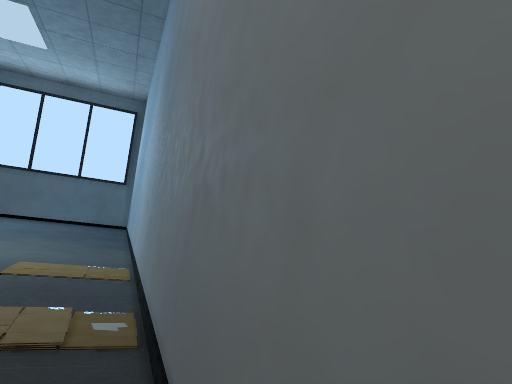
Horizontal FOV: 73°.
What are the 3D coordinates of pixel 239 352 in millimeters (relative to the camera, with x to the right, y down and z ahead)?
(-19, 182, 391)

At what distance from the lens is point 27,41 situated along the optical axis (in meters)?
5.094

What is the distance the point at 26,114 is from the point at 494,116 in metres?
7.899

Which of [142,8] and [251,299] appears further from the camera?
[142,8]

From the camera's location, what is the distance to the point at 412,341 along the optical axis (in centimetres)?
17.6

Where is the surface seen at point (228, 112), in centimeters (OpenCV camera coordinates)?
(-4.8, -13.9, 60.4)

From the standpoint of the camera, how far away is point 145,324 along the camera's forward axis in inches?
47.35

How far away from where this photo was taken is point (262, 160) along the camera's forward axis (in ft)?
1.359

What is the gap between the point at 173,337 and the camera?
2.503 feet

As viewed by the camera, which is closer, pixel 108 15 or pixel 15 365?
pixel 15 365

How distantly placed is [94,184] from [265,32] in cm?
719.0

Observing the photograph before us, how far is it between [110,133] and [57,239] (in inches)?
149.40

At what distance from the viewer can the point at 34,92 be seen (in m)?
6.561

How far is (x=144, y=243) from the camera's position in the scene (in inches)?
77.29

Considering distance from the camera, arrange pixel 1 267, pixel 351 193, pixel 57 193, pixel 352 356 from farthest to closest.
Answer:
pixel 57 193, pixel 1 267, pixel 351 193, pixel 352 356

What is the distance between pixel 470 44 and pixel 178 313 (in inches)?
28.56

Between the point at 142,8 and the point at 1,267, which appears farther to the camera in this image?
the point at 142,8

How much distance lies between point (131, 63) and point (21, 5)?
1.564 metres

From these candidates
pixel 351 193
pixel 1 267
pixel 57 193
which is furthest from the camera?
pixel 57 193

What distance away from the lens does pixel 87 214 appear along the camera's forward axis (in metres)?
6.824

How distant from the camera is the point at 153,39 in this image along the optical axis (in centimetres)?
460.2

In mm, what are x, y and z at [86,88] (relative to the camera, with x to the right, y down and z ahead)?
(-3380, -2064, 6874)

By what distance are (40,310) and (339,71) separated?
1387 mm
